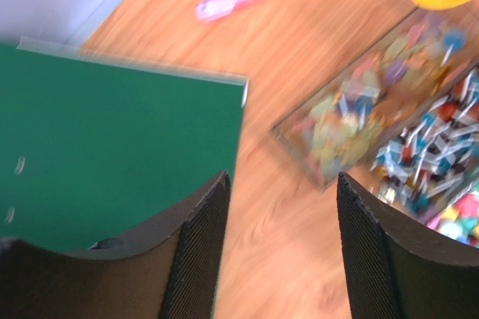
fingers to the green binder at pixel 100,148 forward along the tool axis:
147 mm
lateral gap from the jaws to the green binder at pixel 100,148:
Left 204 mm
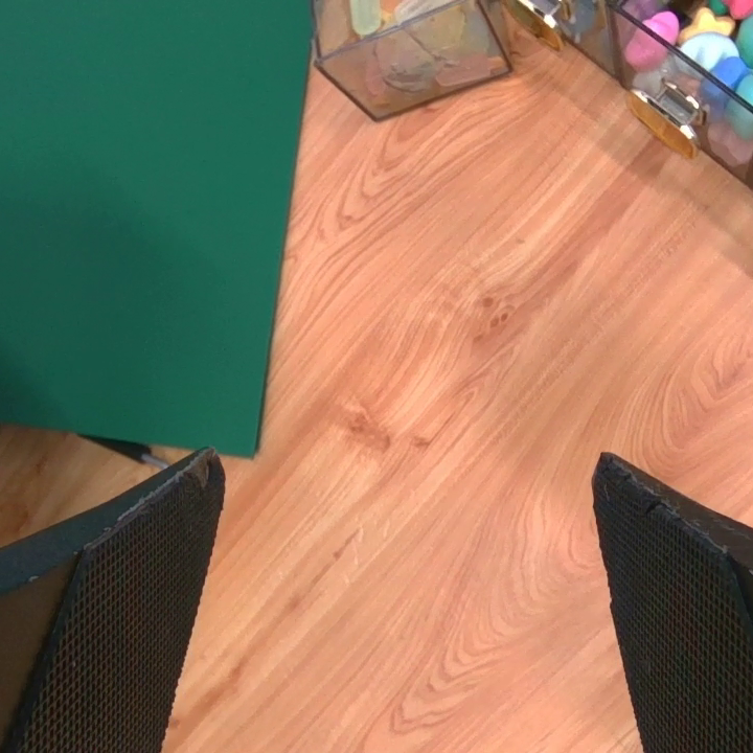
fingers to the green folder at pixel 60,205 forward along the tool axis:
250 mm
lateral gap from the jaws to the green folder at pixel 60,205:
Left 206 mm
